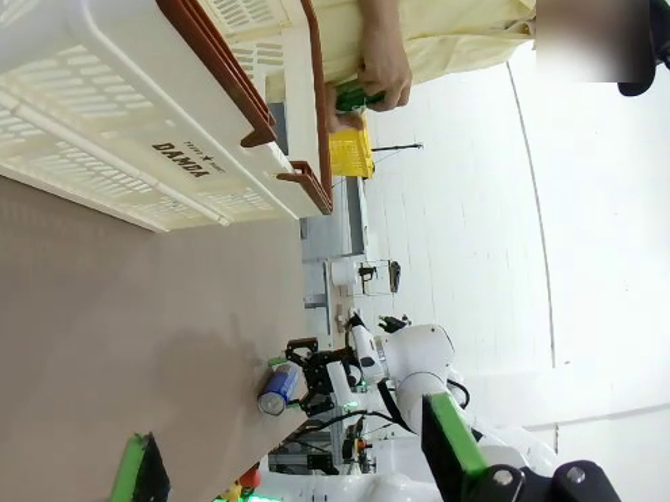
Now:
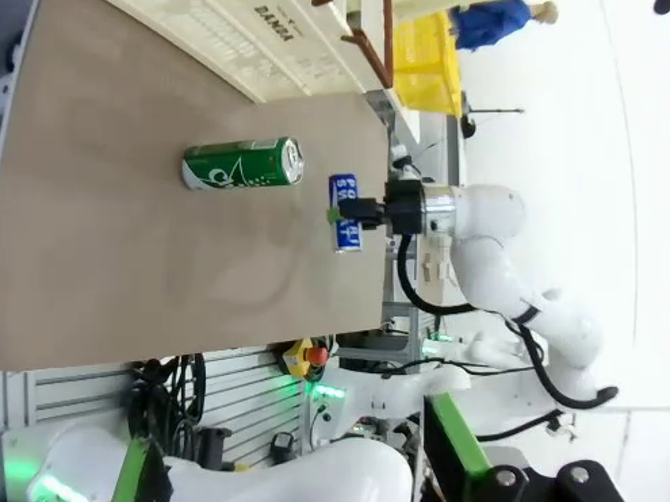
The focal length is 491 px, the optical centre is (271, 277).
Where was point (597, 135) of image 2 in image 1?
[498, 162]
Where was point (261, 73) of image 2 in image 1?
[164, 208]
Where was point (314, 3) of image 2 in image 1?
[245, 144]
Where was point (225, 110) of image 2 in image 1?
[119, 256]
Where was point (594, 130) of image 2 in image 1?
[495, 157]
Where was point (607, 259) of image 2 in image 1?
[517, 282]
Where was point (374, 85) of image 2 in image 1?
[310, 214]
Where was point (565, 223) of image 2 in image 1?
[471, 253]
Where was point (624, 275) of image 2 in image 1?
[537, 296]
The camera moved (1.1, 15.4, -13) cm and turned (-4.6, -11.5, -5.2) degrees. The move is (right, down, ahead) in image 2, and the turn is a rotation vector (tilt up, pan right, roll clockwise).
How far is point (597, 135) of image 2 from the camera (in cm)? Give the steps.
Same point in image 1: (498, 162)
Lens distortion: too large to triangulate
Estimated depth ≈ 390.1 cm
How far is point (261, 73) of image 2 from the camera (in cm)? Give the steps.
Same point in image 1: (164, 208)
Lens distortion: too large to triangulate
Estimated depth ≈ 59.7 cm
